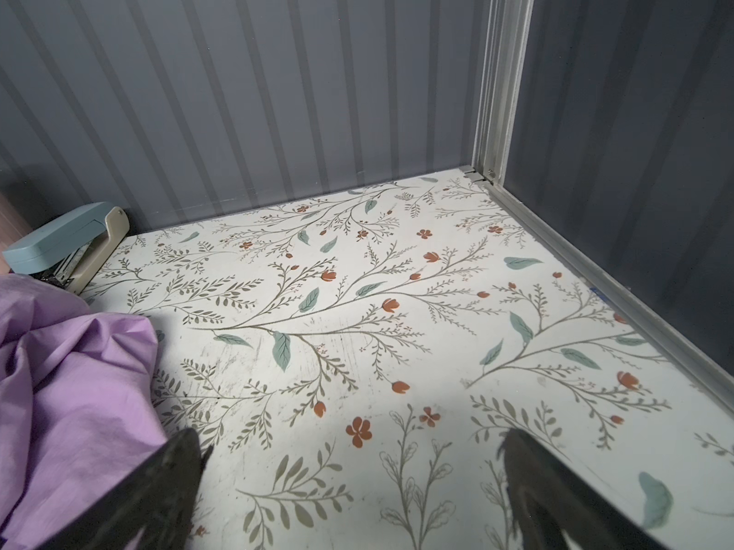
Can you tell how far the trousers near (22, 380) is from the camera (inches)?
8.2 inches

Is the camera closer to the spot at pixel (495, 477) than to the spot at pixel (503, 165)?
Yes

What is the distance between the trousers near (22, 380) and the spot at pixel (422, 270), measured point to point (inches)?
12.6 inches

